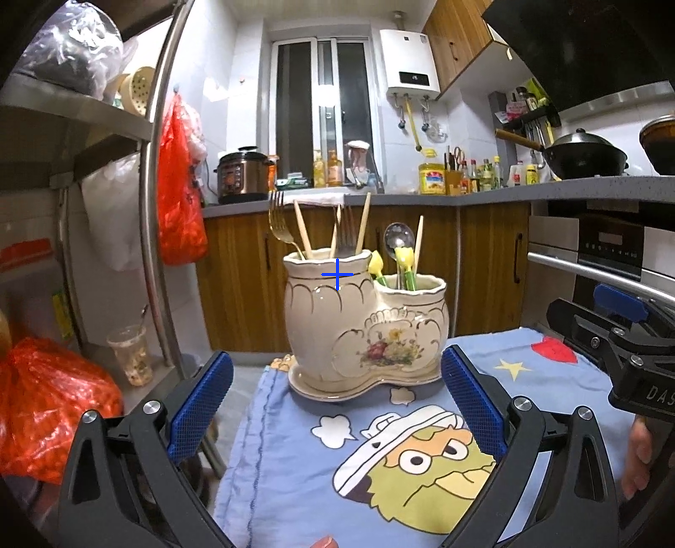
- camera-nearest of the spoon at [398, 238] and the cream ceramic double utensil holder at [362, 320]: the cream ceramic double utensil holder
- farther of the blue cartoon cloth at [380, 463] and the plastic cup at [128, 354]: the plastic cup
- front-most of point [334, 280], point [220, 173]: point [334, 280]
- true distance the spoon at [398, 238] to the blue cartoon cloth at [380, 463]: 25.1 cm
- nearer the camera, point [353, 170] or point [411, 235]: point [411, 235]
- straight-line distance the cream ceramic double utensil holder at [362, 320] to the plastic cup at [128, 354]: 36.3 cm
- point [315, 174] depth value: 153.4 cm
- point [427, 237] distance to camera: 106.4 cm
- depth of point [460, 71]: 96.4 cm
